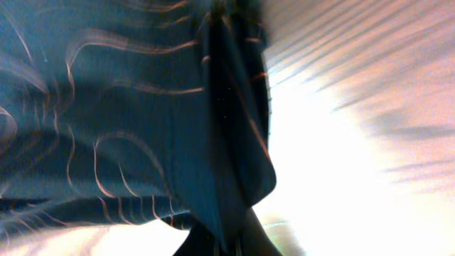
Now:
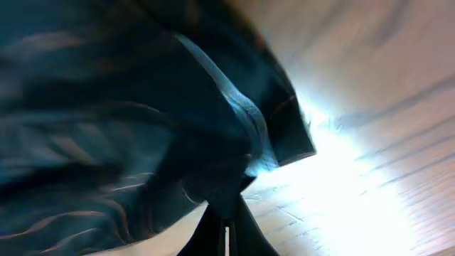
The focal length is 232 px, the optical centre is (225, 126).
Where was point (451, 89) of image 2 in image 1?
out of view
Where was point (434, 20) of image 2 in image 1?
out of view
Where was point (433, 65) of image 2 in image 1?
out of view
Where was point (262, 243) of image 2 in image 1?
on the gripper
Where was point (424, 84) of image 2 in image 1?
out of view
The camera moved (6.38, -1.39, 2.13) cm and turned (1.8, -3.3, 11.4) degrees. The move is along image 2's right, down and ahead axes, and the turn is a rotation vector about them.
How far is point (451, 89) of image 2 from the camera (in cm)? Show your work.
Same point in image 1: out of view, so can't triangulate
Depth: about 11.1 cm
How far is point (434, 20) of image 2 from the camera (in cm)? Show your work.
Same point in image 1: out of view, so can't triangulate
Depth: about 9.6 cm
